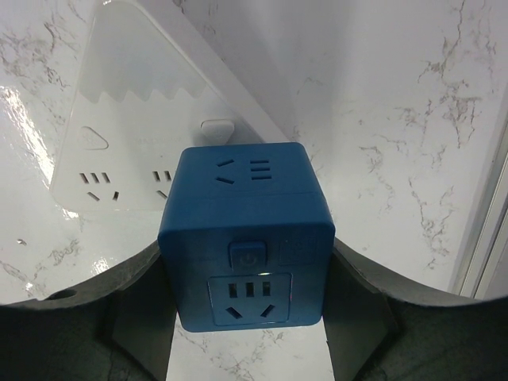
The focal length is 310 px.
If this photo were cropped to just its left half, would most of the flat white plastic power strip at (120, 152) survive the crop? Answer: yes
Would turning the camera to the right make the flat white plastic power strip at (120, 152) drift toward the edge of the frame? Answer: yes
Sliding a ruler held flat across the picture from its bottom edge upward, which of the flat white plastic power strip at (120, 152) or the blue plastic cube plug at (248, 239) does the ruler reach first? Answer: the blue plastic cube plug
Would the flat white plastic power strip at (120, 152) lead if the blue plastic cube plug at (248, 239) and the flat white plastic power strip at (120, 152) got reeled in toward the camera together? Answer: no
